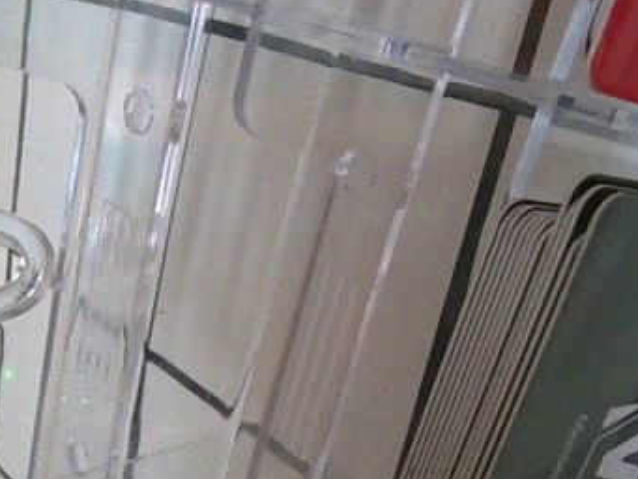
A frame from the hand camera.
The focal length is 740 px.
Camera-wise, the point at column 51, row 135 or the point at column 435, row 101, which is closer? Of the point at column 51, row 135 and the point at column 435, row 101, nearest the camera position is the point at column 435, row 101.
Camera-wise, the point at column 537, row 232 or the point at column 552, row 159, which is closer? Of the point at column 537, row 232 and the point at column 552, row 159, nearest the camera position is the point at column 537, row 232.
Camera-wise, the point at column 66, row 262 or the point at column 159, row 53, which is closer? Of the point at column 66, row 262 and the point at column 159, row 53, nearest the camera position is the point at column 159, row 53.
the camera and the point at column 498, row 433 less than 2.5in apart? No
